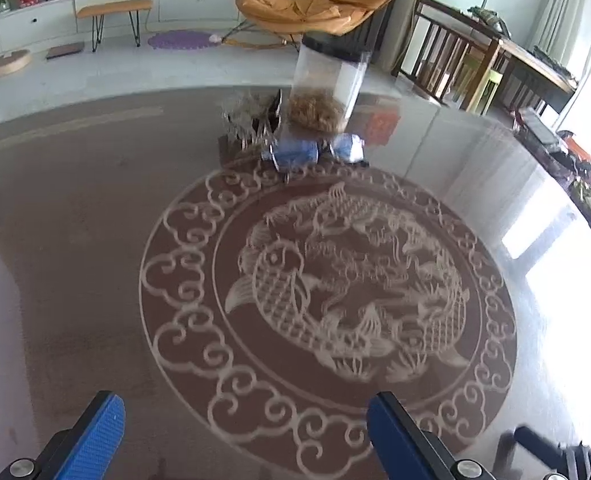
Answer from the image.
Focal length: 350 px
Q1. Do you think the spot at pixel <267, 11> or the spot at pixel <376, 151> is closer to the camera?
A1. The spot at pixel <376, 151>

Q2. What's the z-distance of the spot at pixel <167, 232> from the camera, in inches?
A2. 10.9 inches

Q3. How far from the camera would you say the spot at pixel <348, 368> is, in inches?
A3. 9.3 inches

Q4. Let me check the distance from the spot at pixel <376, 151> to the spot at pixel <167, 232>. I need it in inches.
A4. 11.6 inches

